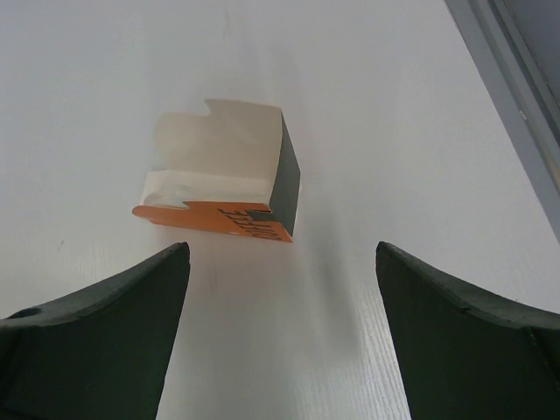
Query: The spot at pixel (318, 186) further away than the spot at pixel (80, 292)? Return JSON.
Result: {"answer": true}
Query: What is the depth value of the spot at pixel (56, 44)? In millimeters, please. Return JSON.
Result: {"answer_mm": 389}
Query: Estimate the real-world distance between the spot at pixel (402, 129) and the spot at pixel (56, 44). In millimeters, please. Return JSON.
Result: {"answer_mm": 395}
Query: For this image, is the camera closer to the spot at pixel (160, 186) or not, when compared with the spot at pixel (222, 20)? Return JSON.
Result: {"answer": true}
